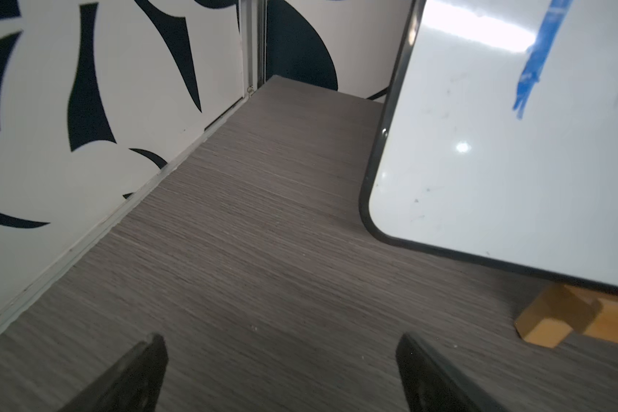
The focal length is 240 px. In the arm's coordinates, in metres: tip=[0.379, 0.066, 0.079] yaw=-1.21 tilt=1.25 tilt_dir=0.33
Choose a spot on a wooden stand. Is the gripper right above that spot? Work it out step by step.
Wooden stand: pixel (561, 298)
Spot straight below the gripper: (265, 386)
Error right in the image ~ 0.174 m
Error up in the image ~ 0.035 m
Image right, in the arm's axes = (cos(yaw), sin(yaw)) = (cos(-1.21), sin(-1.21)) = (0.353, -0.936)
Image up, in the arm's axes = (-sin(yaw), cos(yaw)) = (0.936, 0.353)
Move = error right * image right + error up * image up = 0.174 * (0.353, -0.936) + 0.035 * (0.936, 0.353) = (0.094, -0.151) m
New position = tip + move = (0.379, 0.066) + (0.094, -0.151) = (0.473, -0.085) m
Length of the move = sqrt(0.094**2 + (-0.151)**2) = 0.178 m
Lined up (within 0.02 m)? 0.178 >= 0.02, so no
